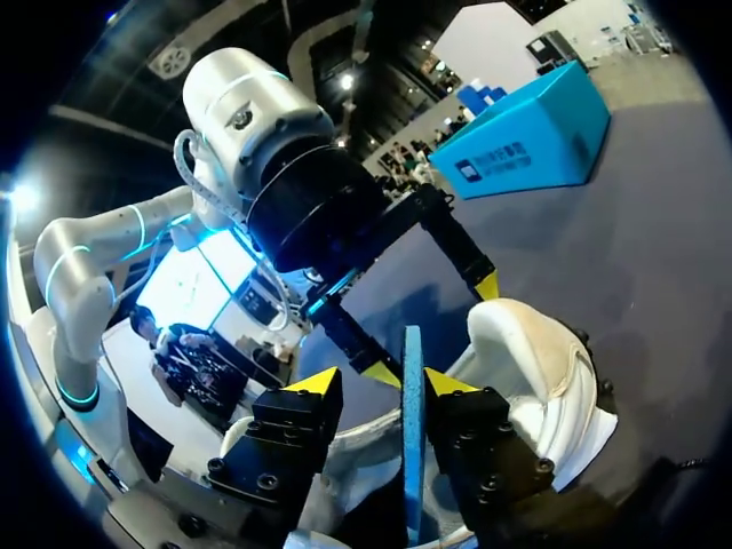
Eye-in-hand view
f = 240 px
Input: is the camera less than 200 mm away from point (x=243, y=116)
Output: yep
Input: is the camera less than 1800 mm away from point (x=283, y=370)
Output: nope
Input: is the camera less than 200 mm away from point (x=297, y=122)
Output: yep
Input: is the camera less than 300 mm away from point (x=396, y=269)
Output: nope
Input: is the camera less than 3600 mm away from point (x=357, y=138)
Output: nope
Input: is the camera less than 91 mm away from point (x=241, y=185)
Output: nope
